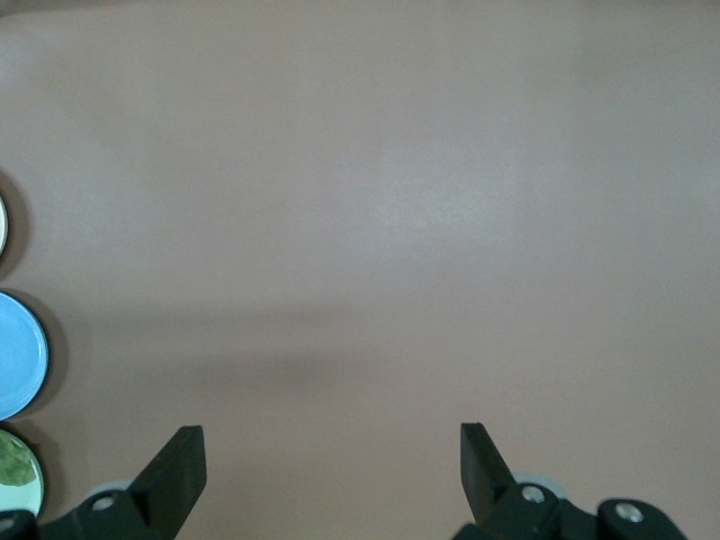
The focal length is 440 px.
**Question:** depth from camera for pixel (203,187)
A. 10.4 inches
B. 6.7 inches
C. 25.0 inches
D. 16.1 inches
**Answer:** C. 25.0 inches

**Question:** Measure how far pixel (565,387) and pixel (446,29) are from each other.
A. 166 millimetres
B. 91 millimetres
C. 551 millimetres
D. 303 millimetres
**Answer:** C. 551 millimetres

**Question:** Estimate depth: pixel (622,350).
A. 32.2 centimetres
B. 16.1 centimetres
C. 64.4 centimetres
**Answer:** C. 64.4 centimetres

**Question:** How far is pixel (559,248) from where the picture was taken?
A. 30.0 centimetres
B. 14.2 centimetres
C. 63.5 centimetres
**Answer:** C. 63.5 centimetres

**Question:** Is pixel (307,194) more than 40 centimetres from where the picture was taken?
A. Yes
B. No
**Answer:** A. Yes

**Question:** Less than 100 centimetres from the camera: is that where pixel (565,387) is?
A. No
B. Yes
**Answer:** B. Yes

